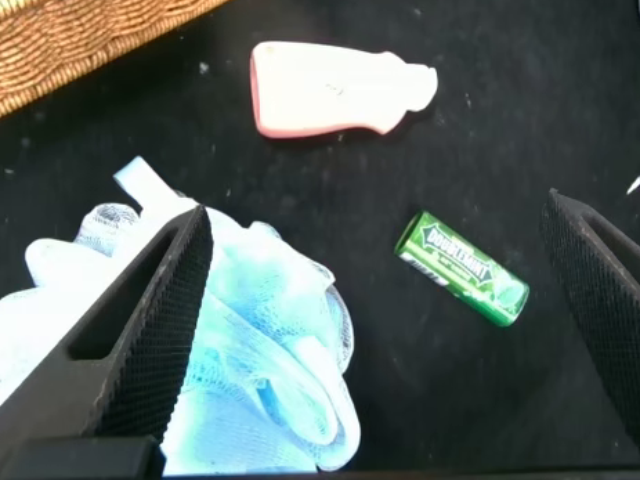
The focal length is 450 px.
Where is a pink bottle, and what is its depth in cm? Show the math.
Location: (328, 87)
Endpoints: (344, 49), (344, 127)
Apparent size = 127 - 49 = 78 px
Real size ≈ 4.5 cm
Distance from the camera = focal length · real size / apparent size = 450 · 4.5 / 78 = 26.0 cm
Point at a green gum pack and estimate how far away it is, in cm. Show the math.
Location: (433, 249)
Endpoints: (406, 230), (521, 309)
Apparent size = √((521 - 406)² + (309 - 230)²) = 140 px
Real size ≈ 8.3 cm
Distance from the camera = focal length · real size / apparent size = 450 · 8.3 / 140 = 26.7 cm
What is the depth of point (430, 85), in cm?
28.1
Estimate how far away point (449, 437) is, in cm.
24.7
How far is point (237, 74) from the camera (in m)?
0.267
